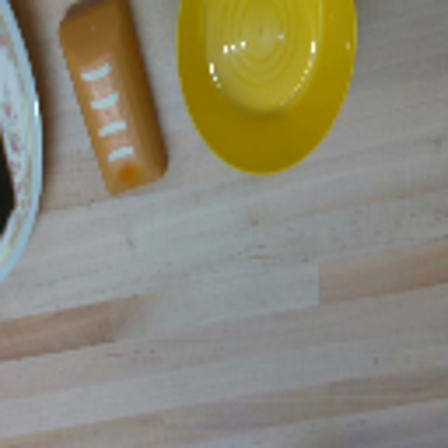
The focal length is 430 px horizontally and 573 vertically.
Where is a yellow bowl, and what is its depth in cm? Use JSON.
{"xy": [264, 82], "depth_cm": 34.0}
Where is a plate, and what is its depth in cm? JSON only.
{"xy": [22, 127], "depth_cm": 33.3}
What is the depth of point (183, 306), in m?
0.409
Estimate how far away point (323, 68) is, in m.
0.328
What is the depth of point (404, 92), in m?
0.347
